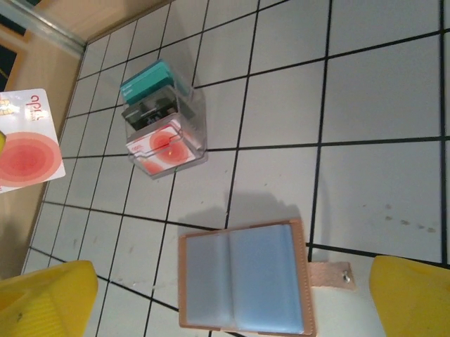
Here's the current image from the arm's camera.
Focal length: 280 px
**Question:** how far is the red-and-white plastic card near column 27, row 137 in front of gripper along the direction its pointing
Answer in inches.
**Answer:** 4.9

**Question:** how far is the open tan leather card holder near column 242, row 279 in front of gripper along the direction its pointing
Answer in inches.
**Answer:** 5.4

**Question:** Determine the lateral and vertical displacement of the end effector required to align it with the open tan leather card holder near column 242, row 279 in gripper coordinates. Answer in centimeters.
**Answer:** 1.6 to the right, then 15.2 down

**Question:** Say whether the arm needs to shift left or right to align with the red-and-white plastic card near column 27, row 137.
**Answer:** left

